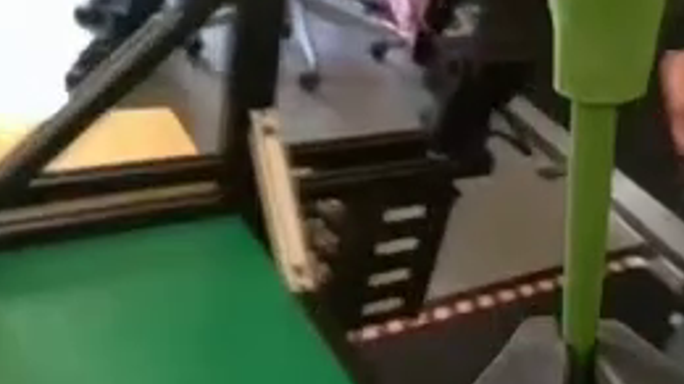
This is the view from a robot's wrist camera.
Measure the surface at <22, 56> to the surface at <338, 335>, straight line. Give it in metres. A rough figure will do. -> 2.14
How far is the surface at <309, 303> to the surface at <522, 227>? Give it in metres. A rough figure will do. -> 1.83
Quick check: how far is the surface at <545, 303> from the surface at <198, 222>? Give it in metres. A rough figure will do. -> 1.56
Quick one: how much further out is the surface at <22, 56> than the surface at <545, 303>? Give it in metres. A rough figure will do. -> 0.42
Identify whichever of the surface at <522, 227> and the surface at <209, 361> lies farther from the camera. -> surface at <522, 227>
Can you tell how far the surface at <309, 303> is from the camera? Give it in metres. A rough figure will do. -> 0.71
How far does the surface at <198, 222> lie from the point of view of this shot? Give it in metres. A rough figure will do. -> 0.77
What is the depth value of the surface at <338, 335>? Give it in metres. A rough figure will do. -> 0.68
